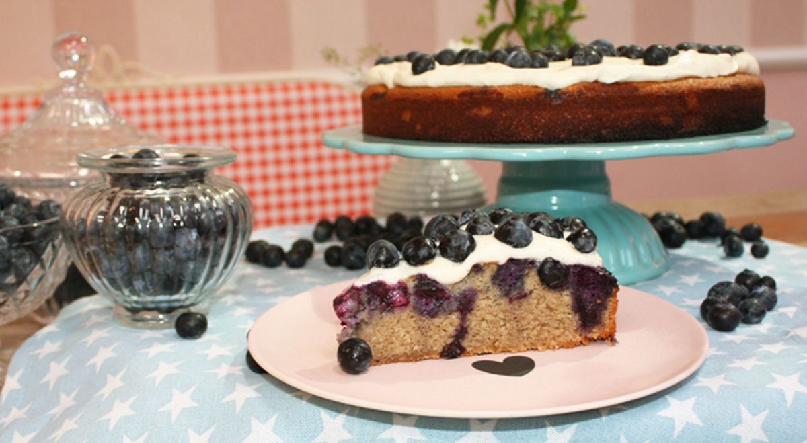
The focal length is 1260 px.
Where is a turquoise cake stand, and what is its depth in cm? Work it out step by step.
Position in the image: (574, 184)
Opposite edges: (323, 139), (791, 136)
Span in the image = sqrt((791 - 323)^2 + (139 - 136)^2) = 468 px
True span ≈ 28.1 cm
Depth = focal length * true span / span in the image = 1260 * 28.1 / 468 = 75.7 cm
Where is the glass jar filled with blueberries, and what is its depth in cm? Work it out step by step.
Position in the image: (157, 228)
Opposite edges: (101, 293), (225, 149)
Span in the image = sqrt((225 - 101)^2 + (293 - 149)^2) = 190 px
True span ≈ 10.1 cm
Depth = focal length * true span / span in the image = 1260 * 10.1 / 190 = 67.0 cm
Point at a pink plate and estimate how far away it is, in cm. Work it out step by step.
Position in the image: (471, 388)
Opposite edges: (255, 359), (701, 362)
Span in the image = sqrt((701 - 255)^2 + (362 - 359)^2) = 446 px
True span ≈ 20.4 cm
Depth = focal length * true span / span in the image = 1260 * 20.4 / 446 = 57.6 cm
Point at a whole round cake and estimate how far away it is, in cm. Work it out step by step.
Position in the image: (565, 95)
Opposite edges: (362, 97), (762, 88)
Span in the image = sqrt((762 - 362)^2 + (97 - 88)^2) = 400 px
True span ≈ 23.0 cm
Depth = focal length * true span / span in the image = 1260 * 23.0 / 400 = 72.5 cm
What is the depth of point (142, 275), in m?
0.665
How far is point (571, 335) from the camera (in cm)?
61.9
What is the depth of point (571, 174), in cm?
76.1
